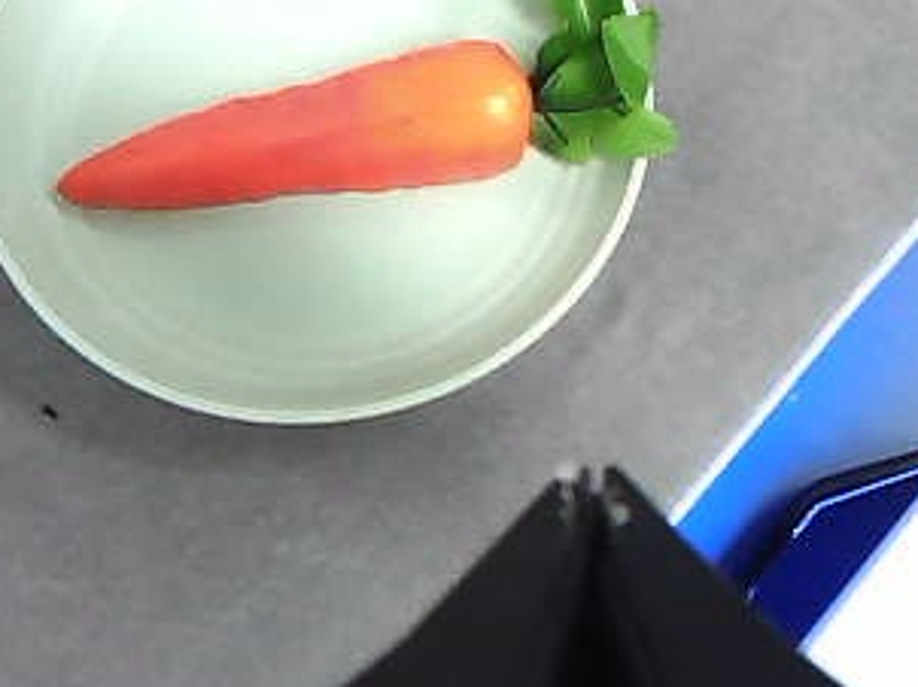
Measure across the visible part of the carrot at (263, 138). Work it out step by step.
Physical size ≈ 13.5 cm
Endpoints: (74, 166), (531, 100)
Size in pixels = √((531 - 74)² + (166 - 100)²) = 462 px
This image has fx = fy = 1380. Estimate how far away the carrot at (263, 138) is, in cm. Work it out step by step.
Distance from the camera = focal length · physical size / size in pixels = 1380 · 13.5 / 462 = 40.3 cm
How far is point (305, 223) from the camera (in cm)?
41.8
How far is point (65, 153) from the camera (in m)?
0.413
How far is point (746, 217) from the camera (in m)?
0.430
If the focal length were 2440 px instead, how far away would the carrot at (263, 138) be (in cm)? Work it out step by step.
Distance from the camera = focal length · physical size / size in pixels = 2440 · 13.5 / 462 = 71.3 cm
